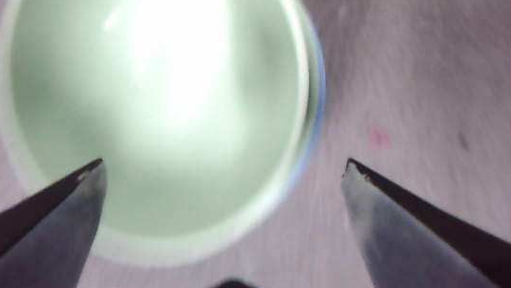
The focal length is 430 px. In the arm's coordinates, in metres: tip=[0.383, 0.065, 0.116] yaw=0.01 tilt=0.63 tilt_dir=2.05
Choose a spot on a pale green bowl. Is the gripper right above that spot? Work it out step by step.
Pale green bowl: at (158, 54)
Spot straight below the gripper: (257, 169)
Gap right in the image ≈ -0.063 m
Gap up in the image ≈ 0.061 m
Image right, in the arm's axes = (cos(yaw), sin(yaw)) = (cos(0.01), sin(0.01)) = (1.000, 0.010)
Image up, in the arm's axes = (-sin(yaw), cos(yaw)) = (-0.010, 1.000)
Move = gap right · image right + gap up · image up = -0.063 · (1.000, 0.010) + 0.061 · (-0.010, 1.000) = (-0.064, 0.060) m
New position = tip + move = (0.383, 0.065) + (-0.064, 0.060) = (0.319, 0.125) m
Distance to move = √((-0.064)² + 0.060²) = 0.088 m
Lined up (within 0.02 m)? 0.088 ≥ 0.02, so no
